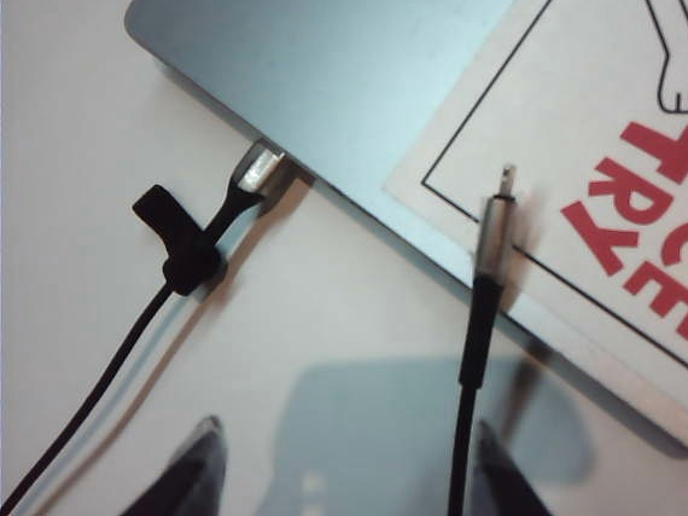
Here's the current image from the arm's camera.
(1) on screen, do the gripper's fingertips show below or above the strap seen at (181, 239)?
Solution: The gripper's fingertips appear below the strap seen at (181, 239) in the photo.
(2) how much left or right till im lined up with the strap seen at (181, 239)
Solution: Estimate: 6.5 centimetres to the left.
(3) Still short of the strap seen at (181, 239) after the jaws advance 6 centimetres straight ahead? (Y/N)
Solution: Y
